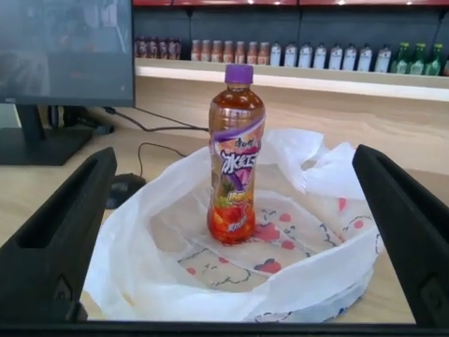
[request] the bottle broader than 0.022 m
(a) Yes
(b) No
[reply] (a) Yes
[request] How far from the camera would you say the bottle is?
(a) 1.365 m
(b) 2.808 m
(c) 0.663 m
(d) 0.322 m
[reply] (d) 0.322 m
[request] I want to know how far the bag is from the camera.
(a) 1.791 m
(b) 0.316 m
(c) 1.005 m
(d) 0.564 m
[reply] (b) 0.316 m
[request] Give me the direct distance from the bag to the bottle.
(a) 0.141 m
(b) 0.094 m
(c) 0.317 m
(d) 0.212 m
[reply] (a) 0.141 m
